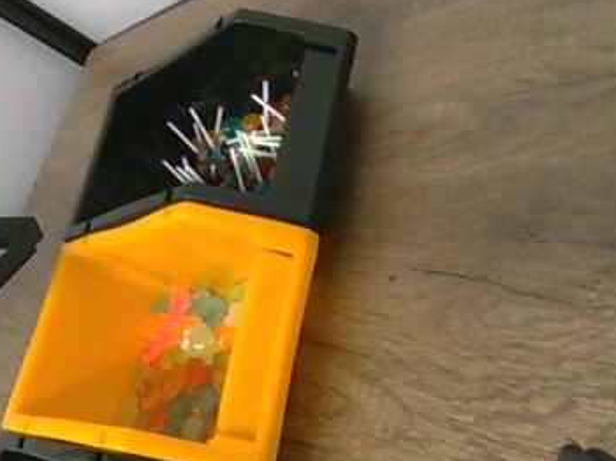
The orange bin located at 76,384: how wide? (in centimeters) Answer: Roughly 12.1 centimeters.
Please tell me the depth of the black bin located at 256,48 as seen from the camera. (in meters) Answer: Roughly 0.401 meters.
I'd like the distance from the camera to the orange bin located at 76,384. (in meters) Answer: Roughly 0.424 meters.
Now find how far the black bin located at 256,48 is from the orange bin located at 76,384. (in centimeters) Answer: Roughly 23.0 centimeters.
